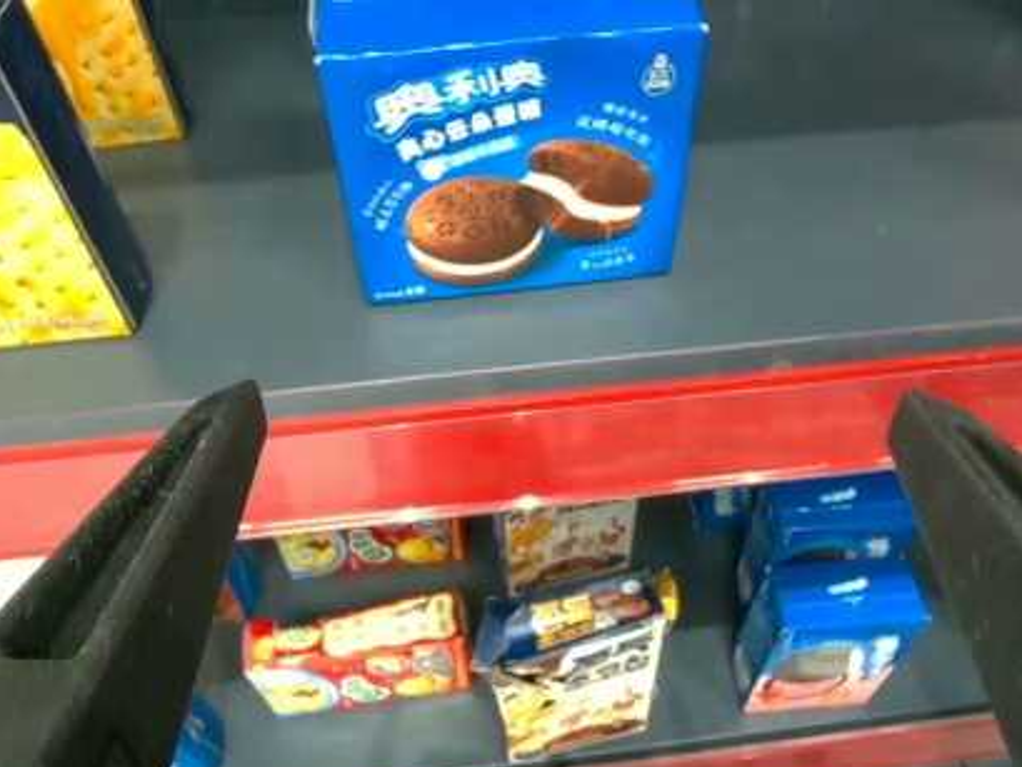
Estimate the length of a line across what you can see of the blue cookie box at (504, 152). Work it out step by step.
True size ≈ 10.7 cm
Endpoints: (336, 152), (688, 152)
Apparent size = 688 - 336 = 352 px
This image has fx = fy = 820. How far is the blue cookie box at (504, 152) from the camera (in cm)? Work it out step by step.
Distance from the camera = focal length * true size / apparent size = 820 * 10.7 / 352 = 24.9 cm
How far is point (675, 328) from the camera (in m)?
0.28
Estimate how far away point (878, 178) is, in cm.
32.5
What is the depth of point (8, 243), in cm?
24.3
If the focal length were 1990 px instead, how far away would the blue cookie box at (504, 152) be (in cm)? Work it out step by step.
Distance from the camera = focal length * true size / apparent size = 1990 * 10.7 / 352 = 60.5 cm
